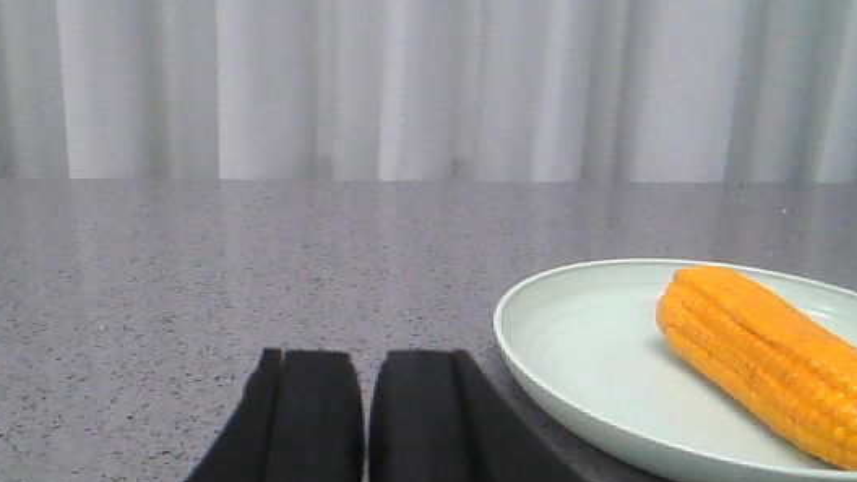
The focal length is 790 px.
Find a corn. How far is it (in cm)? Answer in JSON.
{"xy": [778, 362], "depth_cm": 30.4}
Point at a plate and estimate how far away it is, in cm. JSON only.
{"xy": [580, 352], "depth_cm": 37.6}
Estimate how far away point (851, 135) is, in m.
0.726
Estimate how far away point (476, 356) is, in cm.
38.1
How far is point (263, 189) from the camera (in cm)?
70.3
